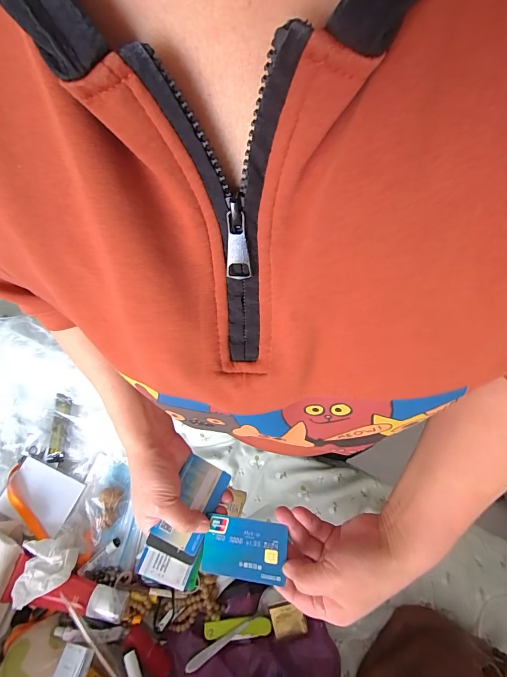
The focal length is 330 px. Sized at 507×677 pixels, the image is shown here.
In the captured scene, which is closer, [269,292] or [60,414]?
[269,292]

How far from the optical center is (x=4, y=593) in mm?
502

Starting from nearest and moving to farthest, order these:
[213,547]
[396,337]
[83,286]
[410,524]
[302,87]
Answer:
[302,87] < [396,337] < [83,286] < [410,524] < [213,547]

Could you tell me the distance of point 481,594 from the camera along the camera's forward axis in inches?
21.68

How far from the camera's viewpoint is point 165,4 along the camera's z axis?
0.356 ft

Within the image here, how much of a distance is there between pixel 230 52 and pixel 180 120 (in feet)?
0.092

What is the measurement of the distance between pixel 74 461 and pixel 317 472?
0.429 meters

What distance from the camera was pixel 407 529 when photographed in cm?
29.1

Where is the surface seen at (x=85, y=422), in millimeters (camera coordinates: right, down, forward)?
(-305, 152, 602)

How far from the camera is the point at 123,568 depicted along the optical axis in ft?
1.816

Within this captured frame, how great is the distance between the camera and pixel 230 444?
60.9 centimetres

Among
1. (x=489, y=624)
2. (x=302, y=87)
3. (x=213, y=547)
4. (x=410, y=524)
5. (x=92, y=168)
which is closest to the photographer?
(x=302, y=87)

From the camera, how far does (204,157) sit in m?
0.128

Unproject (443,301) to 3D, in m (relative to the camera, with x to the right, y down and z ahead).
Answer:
(0.077, -0.015, 0.135)

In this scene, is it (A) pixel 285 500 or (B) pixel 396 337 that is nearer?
(B) pixel 396 337

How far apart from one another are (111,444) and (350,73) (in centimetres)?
63.2

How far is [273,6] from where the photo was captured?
104 millimetres

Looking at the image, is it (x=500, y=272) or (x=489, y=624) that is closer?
(x=500, y=272)

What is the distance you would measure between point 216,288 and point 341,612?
0.312 meters

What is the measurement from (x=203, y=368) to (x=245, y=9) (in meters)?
0.139

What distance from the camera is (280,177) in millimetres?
130

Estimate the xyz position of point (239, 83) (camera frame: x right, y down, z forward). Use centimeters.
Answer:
(-0.5, -9.3, 11.9)

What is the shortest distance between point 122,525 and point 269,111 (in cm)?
64.7
